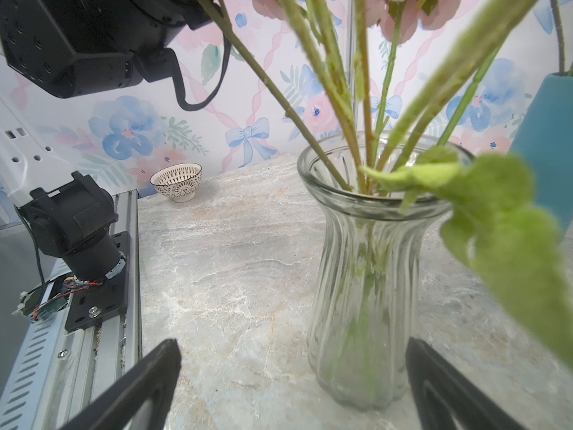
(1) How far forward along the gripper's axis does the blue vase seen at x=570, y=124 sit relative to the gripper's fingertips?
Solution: 8.6 inches
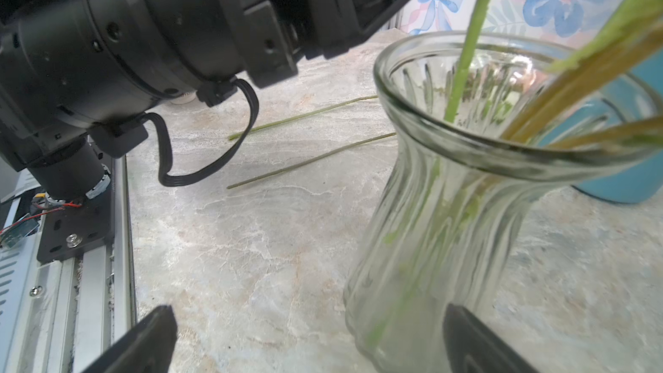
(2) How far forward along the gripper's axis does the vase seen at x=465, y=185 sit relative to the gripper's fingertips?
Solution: 1.3 inches
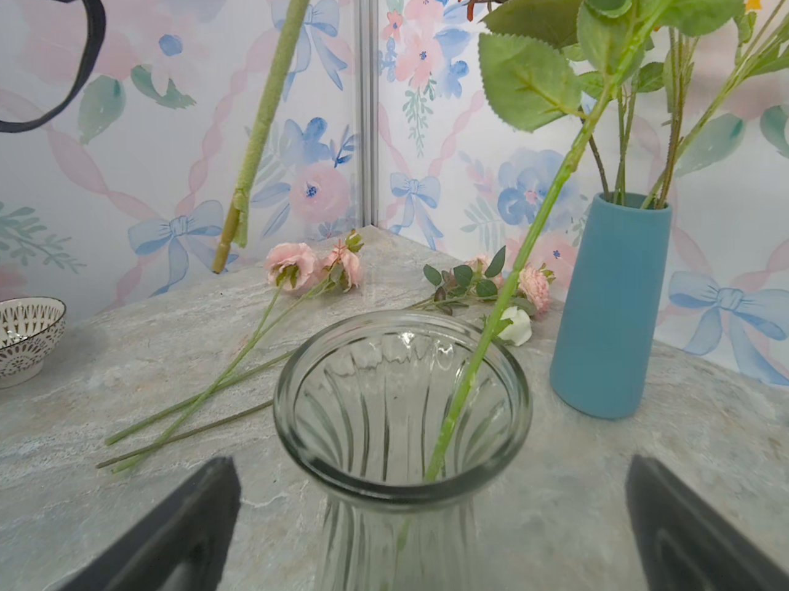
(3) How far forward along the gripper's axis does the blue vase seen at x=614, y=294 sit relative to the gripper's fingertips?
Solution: 10.8 inches
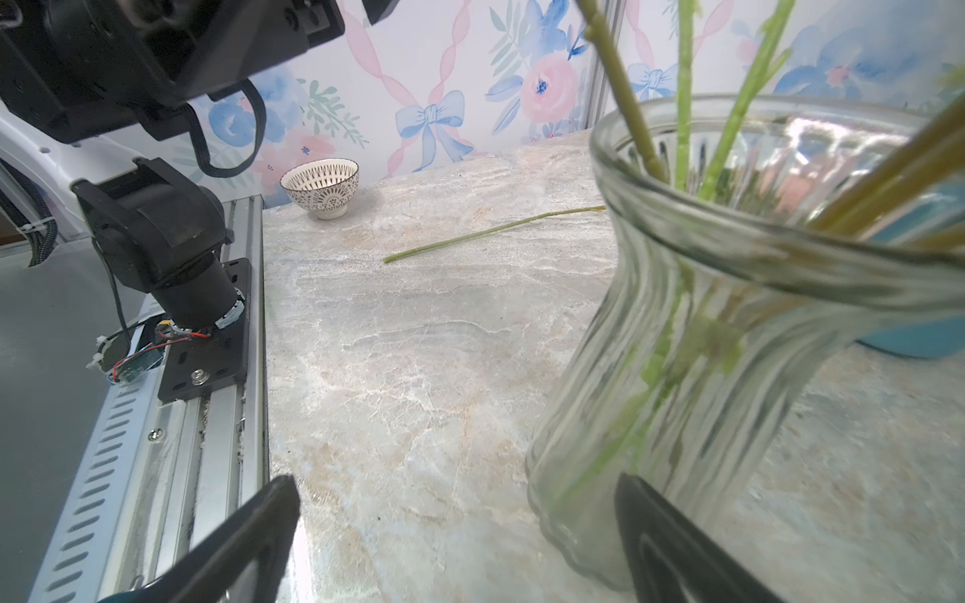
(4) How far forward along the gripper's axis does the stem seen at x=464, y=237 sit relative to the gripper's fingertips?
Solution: 15.4 inches
